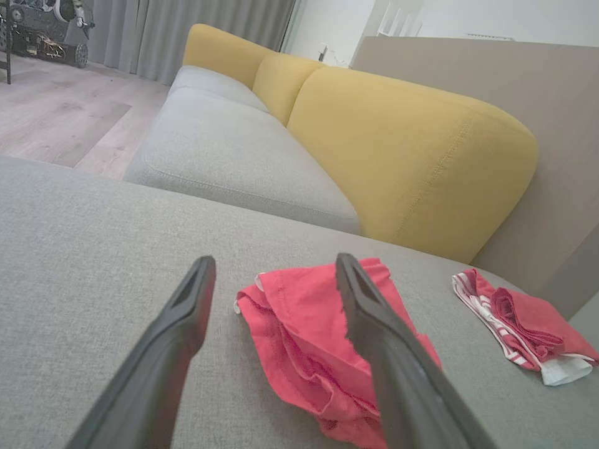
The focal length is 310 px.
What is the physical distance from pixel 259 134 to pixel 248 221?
2.076 ft

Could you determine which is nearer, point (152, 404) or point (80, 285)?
point (152, 404)

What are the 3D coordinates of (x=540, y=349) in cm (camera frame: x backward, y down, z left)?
(-38.4, 15.5, -29.7)

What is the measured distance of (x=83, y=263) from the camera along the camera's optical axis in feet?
0.822

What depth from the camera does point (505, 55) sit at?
3.128ft

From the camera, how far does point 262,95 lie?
7.234 ft

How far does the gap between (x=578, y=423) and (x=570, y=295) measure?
585 millimetres

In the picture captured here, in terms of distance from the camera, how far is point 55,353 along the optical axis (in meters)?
0.180

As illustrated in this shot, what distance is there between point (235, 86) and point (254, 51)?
0.720m

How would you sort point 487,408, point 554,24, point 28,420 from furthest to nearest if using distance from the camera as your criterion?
point 554,24 > point 487,408 > point 28,420

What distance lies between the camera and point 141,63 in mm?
3127

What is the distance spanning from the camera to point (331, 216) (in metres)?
0.735

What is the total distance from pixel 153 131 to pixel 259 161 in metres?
0.284

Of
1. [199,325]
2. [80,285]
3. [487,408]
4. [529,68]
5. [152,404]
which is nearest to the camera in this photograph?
[152,404]

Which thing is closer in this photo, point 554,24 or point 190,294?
point 190,294

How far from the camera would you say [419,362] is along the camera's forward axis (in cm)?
6.7

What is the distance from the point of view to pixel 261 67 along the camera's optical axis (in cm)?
248.6

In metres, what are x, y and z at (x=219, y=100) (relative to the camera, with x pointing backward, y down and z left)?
(-1.280, -0.522, 0.336)

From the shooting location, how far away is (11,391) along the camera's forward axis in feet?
0.502

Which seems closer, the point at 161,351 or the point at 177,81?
the point at 161,351

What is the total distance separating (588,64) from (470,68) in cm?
36.5

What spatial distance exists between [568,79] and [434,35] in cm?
106.7

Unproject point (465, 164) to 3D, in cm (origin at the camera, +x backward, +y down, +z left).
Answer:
(-69.1, -12.8, -35.8)
